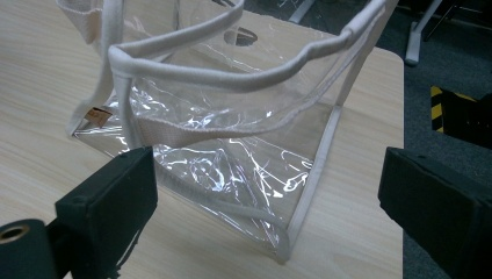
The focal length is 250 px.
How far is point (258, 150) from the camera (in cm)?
26.9
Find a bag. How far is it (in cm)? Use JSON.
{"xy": [210, 122], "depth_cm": 28.8}
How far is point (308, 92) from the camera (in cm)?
32.4
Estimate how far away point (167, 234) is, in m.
0.211
